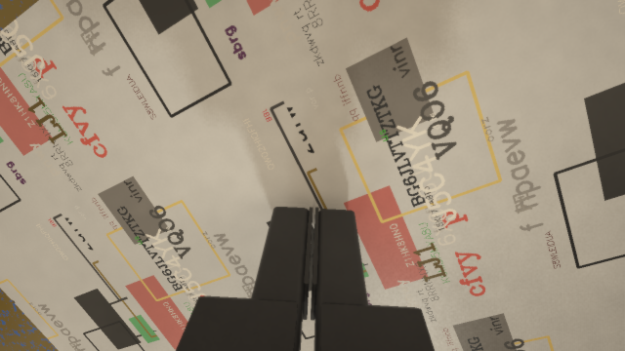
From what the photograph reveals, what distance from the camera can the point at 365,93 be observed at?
87 mm

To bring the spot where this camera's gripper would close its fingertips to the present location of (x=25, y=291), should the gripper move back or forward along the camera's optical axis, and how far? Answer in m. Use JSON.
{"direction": "forward", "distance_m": 0.037}

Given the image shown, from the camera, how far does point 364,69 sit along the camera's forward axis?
3.35 inches

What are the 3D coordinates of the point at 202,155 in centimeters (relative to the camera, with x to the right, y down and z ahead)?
(-4.0, -0.7, 10.1)

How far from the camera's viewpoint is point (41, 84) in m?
0.099

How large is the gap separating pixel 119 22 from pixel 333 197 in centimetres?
9.0

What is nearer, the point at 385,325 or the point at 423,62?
the point at 385,325

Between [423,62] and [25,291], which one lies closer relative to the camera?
[423,62]

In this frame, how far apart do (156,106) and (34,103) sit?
48 millimetres

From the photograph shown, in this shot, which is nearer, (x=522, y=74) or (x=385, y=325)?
(x=385, y=325)

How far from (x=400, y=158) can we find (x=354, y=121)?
2.0 cm

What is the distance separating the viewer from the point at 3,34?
0.311ft

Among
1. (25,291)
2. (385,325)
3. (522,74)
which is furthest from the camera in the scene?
(25,291)

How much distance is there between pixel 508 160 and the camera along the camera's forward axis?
8.9 centimetres

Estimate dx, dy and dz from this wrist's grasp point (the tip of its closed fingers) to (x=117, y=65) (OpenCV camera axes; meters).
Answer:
(-0.066, -0.054, -0.005)

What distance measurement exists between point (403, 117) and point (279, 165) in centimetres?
4.4

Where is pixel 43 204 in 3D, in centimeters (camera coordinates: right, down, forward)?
(-11.3, 1.2, 11.7)

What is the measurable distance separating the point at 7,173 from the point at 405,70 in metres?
0.159

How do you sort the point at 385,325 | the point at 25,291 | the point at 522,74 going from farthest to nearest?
the point at 25,291
the point at 522,74
the point at 385,325

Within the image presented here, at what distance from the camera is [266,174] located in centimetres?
10.0

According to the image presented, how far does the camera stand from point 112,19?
89mm

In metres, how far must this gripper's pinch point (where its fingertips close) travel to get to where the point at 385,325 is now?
0.045

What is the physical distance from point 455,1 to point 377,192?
60 mm

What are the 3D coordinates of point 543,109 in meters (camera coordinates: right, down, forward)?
(0.069, -0.020, 0.083)

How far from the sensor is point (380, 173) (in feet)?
0.312

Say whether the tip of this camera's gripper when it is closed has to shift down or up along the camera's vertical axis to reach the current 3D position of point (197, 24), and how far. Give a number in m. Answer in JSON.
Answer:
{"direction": "up", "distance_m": 0.064}

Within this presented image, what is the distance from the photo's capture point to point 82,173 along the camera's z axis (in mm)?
109
